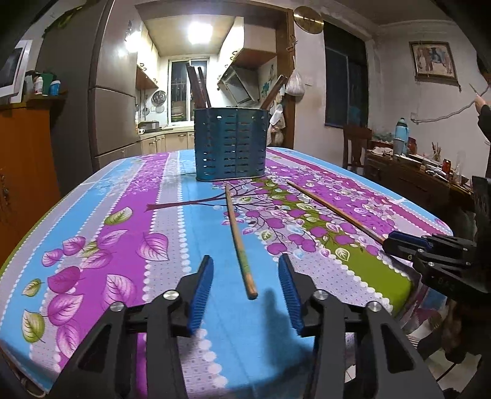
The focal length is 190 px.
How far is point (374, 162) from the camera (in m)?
0.94
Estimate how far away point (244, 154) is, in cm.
35.0
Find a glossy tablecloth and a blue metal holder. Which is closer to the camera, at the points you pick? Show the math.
Glossy tablecloth: at (129, 196), depth ≈ 28.4 cm
Blue metal holder: at (230, 144), depth ≈ 33.4 cm
Comparison: 28.4 < 33.4
Answer: glossy tablecloth
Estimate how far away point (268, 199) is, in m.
0.28
